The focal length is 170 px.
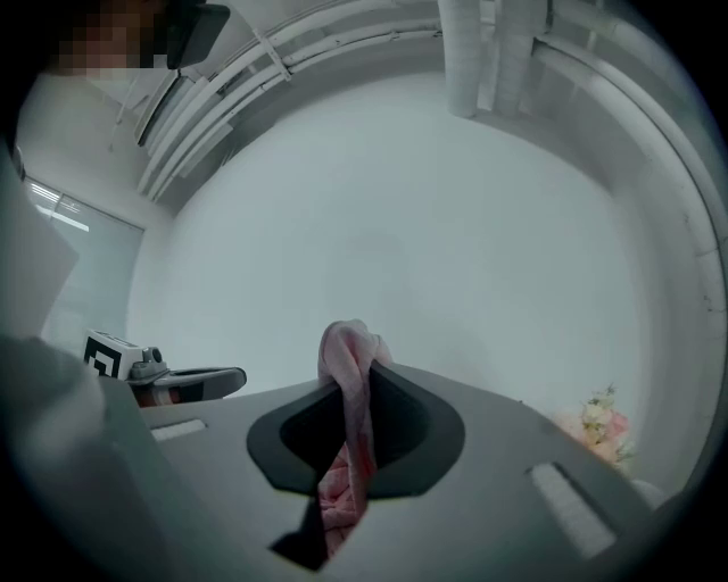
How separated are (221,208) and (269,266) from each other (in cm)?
69.5

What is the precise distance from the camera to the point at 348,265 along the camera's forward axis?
18.07 inches

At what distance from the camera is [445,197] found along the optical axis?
0.412 meters

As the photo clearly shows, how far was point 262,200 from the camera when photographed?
0.653 meters

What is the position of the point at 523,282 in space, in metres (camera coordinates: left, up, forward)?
(-0.379, 0.016, 0.319)

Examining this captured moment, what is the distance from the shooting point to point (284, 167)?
25.83 inches

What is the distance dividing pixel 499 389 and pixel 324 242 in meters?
0.594

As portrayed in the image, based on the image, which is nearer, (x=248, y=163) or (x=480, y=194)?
(x=480, y=194)

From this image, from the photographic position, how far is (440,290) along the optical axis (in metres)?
0.379

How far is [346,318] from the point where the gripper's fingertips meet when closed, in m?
0.330

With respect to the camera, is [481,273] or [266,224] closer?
[481,273]

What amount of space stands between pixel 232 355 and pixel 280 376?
10.24 inches

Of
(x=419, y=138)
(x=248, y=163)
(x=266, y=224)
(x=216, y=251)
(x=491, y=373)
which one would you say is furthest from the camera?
(x=248, y=163)

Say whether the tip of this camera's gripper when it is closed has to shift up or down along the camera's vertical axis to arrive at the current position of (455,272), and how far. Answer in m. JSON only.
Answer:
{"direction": "up", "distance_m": 0.093}

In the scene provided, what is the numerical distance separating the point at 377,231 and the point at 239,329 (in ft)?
1.938

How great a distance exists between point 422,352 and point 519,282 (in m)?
0.285

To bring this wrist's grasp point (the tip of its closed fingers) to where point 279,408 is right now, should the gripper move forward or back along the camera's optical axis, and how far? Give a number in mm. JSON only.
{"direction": "back", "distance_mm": 48}

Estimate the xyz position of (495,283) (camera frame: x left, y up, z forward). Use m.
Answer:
(-0.306, 0.013, 0.342)

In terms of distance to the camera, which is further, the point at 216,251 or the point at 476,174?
the point at 216,251

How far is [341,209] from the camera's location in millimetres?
503

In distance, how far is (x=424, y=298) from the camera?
1.266 feet

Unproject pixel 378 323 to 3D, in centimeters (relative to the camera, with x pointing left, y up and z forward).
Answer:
(-3.6, -8.2, 40.8)

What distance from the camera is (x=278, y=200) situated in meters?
0.612

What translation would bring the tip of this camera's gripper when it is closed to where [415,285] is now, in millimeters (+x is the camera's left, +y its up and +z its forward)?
(-132, 61, 291)

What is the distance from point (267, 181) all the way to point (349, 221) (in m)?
0.549

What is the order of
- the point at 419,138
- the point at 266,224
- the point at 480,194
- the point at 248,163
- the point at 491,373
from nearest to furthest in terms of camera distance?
the point at 491,373
the point at 480,194
the point at 419,138
the point at 266,224
the point at 248,163

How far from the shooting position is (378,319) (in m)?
0.410
